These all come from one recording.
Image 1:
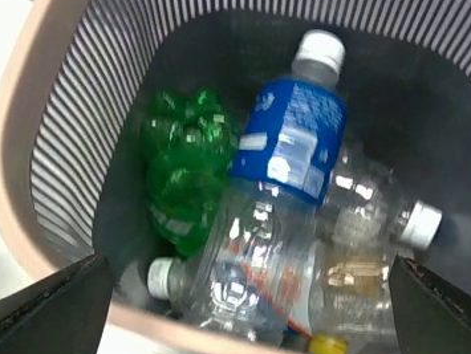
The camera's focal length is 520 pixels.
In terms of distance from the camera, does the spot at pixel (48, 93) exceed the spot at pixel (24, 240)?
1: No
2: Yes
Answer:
2: Yes
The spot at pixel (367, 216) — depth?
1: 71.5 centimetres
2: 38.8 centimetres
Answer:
2: 38.8 centimetres
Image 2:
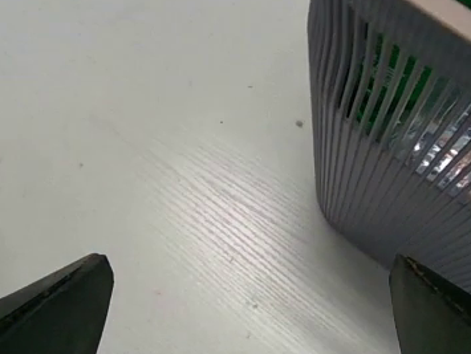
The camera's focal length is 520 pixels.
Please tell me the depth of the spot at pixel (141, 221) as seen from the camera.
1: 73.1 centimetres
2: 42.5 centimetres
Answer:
2: 42.5 centimetres
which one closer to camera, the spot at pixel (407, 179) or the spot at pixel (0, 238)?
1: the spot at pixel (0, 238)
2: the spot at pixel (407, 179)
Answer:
2: the spot at pixel (407, 179)
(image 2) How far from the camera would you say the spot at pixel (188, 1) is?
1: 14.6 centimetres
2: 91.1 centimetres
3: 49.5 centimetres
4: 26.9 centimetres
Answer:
3: 49.5 centimetres
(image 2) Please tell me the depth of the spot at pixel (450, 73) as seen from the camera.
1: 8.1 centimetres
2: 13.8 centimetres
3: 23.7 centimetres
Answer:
2: 13.8 centimetres
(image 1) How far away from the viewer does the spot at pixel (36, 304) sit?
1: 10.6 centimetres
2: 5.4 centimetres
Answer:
1: 10.6 centimetres
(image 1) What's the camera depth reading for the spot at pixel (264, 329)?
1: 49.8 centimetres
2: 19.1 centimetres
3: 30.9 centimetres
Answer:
3: 30.9 centimetres
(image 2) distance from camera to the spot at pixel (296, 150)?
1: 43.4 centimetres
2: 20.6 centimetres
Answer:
1: 43.4 centimetres
